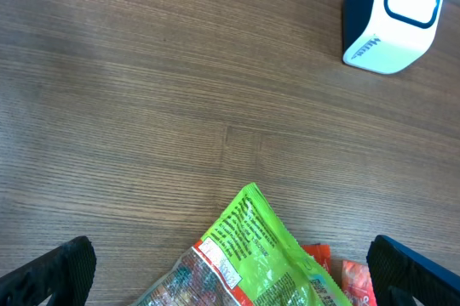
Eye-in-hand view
how far is the red packet seen at 356,281 in front of gripper along the direction its pointing
=> Around 10 cm.
Which side of the fingers is the red packet seen at 356,281 on, and how far over?
=> Right 11 cm.
As the gripper's camera sees it, which way, up or down, to aim at the green packet seen at 246,267?
=> Down.
which way in the cam pic up or down so the jaws face the red packet seen at 356,281
=> Down.
how far left or right do the fingers have to go to be in line with the green packet seen at 246,267
=> Right 1 cm.
